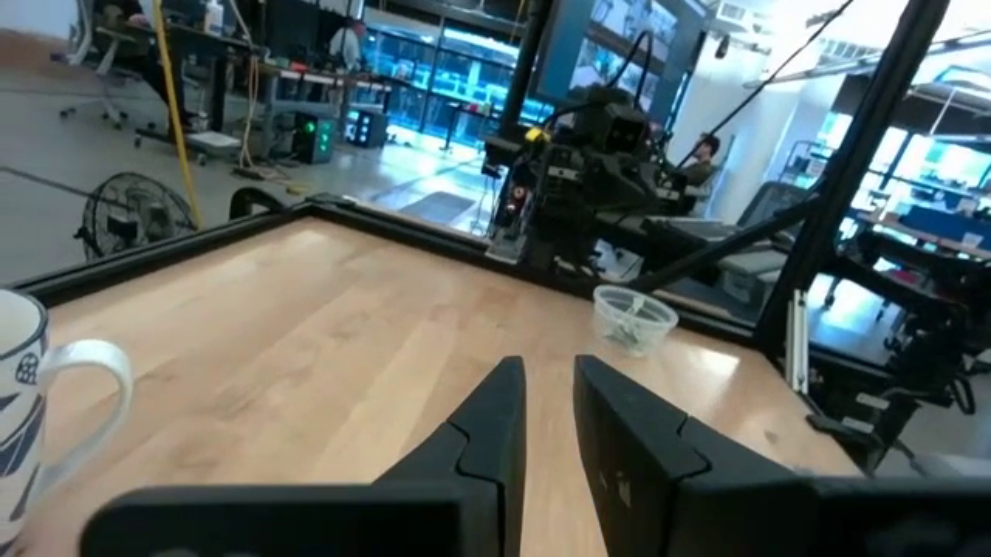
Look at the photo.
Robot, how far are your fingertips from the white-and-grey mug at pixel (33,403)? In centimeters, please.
The white-and-grey mug at pixel (33,403) is 22.0 centimeters away.

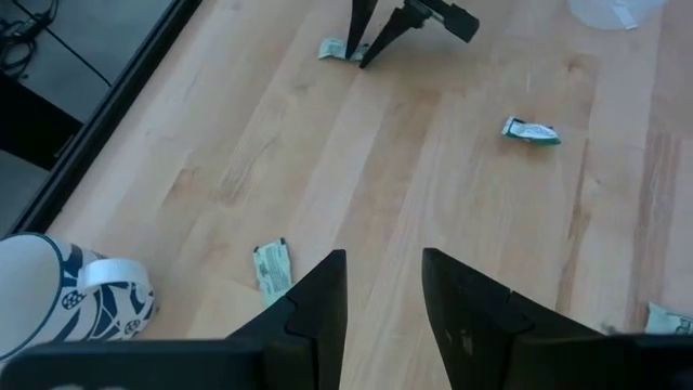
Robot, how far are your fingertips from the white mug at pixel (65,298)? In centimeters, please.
The white mug at pixel (65,298) is 23.4 centimeters away.

